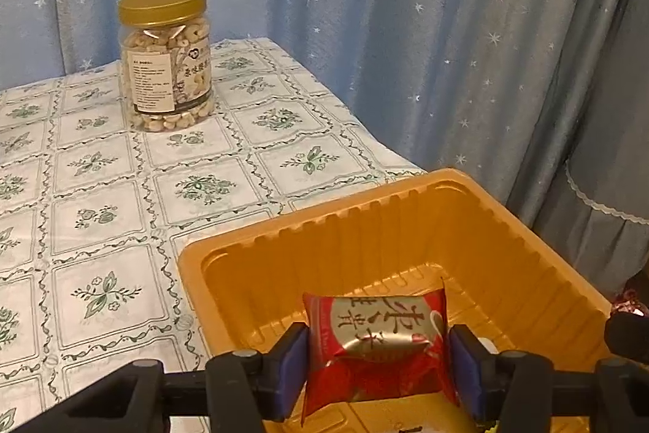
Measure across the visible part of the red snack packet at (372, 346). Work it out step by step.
Real span ≈ 3.4 cm
Edge pixels: (367, 296), (378, 398)
Apparent span = √((378 − 367)² + (398 − 296)²) = 103 px
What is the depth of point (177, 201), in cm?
36.4
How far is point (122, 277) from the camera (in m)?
0.297
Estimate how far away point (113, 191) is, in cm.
36.2
